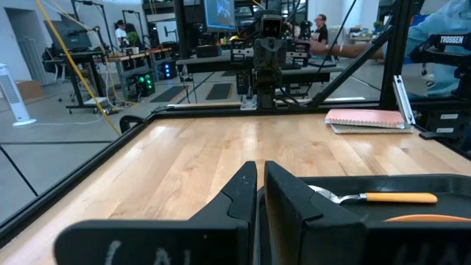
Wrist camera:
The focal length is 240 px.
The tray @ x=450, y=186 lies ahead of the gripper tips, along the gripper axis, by 8 inches.
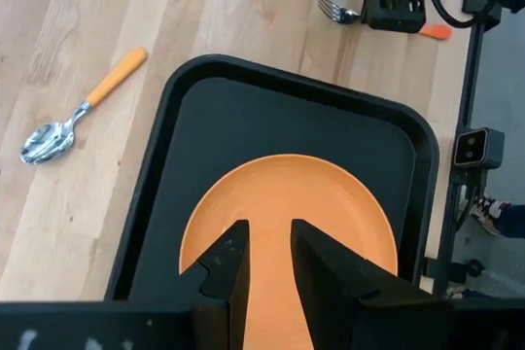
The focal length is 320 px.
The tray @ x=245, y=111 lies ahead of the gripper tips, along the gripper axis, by 12 inches.
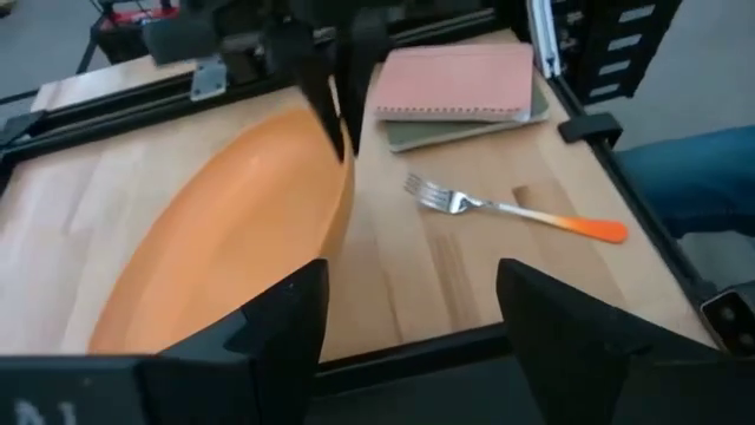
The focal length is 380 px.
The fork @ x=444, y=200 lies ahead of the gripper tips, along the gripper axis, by 11 inches.
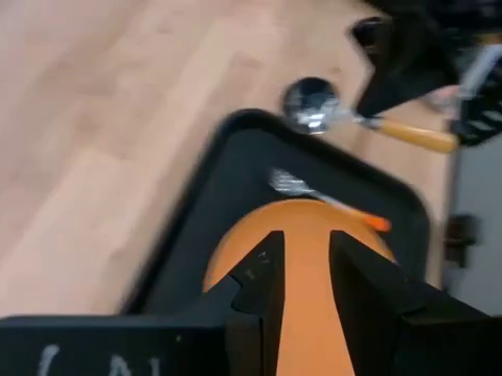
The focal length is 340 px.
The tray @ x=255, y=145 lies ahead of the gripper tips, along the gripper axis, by 15 inches.
